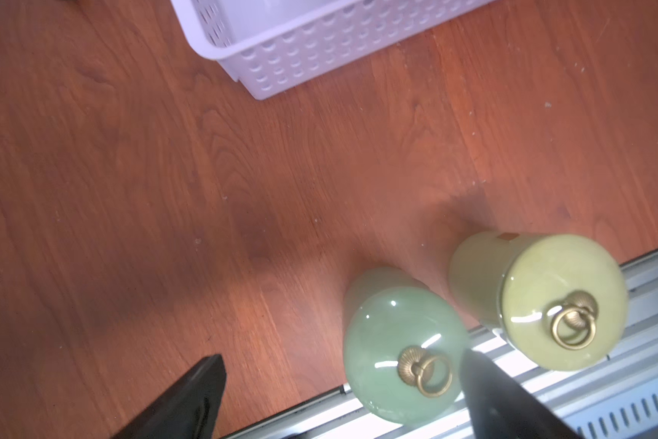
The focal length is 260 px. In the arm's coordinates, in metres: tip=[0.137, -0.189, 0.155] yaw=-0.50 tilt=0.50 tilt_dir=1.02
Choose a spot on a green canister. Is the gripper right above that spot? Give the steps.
Green canister: at (542, 287)
Going straight down, the gripper lands at: (341, 276)
Gap right in the image ≈ 0.118 m
Gap up in the image ≈ 0.011 m, ignoring height (the point only appears below the landing spot because of the viewpoint)
Image right, in the arm's axes = (cos(yaw), sin(yaw)) = (cos(-0.50), sin(-0.50)) = (0.878, -0.479)
Image up, in the arm's axes = (-sin(yaw), cos(yaw)) = (0.479, 0.878)
Move = gap right · image right + gap up · image up = 0.118 · (0.878, -0.479) + 0.011 · (0.479, 0.878) = (0.109, -0.047) m
Target = tip + move = (0.137, -0.189) + (0.109, -0.047) = (0.246, -0.236) m
Distance to move = √(0.109² + (-0.047)²) = 0.119 m
Lined up (within 0.02 m)? 0.119 ≥ 0.02, so no
